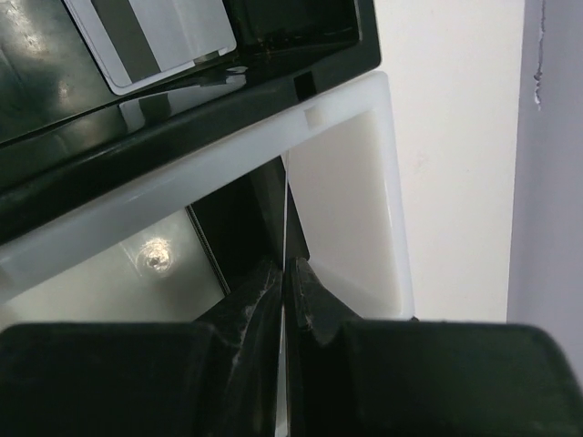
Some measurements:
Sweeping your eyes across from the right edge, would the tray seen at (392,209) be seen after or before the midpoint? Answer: before
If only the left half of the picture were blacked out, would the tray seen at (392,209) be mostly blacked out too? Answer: no
